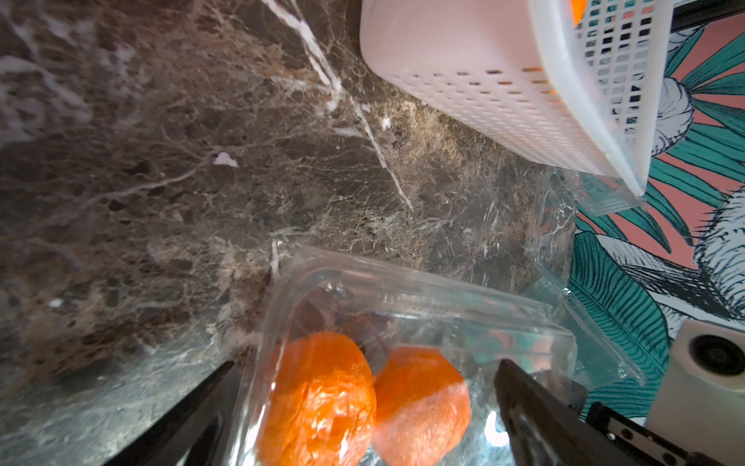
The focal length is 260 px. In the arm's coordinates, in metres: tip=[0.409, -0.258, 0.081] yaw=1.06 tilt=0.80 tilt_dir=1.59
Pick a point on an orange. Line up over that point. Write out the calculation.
Orange: at (322, 400)
Going straight down, the gripper lands at: (290, 318)
Offset right in the image ~ -0.008 m (measured in the arm's xy plane; from this camera angle, the point appears right of the landing spot)
Offset up in the image ~ -0.017 m
Image right, in the arm's axes = (cos(yaw), sin(yaw)) = (cos(1.06), sin(1.06)) = (0.489, 0.872)
Image up, in the arm's axes = (-sin(yaw), cos(yaw)) = (-0.872, 0.489)
Move = offset right * image right + offset up * image up = -0.008 * (0.489, 0.872) + (-0.017) * (-0.872, 0.489) = (0.011, -0.015) m
New position = tip + move = (0.409, -0.258) + (0.011, -0.015) = (0.420, -0.273) m
Distance to move = sqrt(0.011**2 + (-0.015)**2) = 0.019 m
Lined up before the move (within 0.02 m)? 0.019 < 0.02, so yes
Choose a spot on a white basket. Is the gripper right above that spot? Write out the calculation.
White basket: at (492, 60)
Going straight down, the gripper lands at: (290, 318)
Offset right in the image ~ 0.040 m
Offset up in the image ~ 0.106 m
Image right, in the arm's axes = (cos(yaw), sin(yaw)) = (cos(1.06), sin(1.06)) = (0.489, 0.872)
Image up, in the arm's axes = (-sin(yaw), cos(yaw)) = (-0.872, 0.489)
Move = offset right * image right + offset up * image up = 0.040 * (0.489, 0.872) + 0.106 * (-0.872, 0.489) = (-0.073, 0.087) m
New position = tip + move = (0.409, -0.258) + (-0.073, 0.087) = (0.336, -0.171) m
Distance to move = sqrt((-0.073)**2 + 0.087**2) = 0.114 m
Lined up (within 0.02 m)? 0.114 >= 0.02, so no
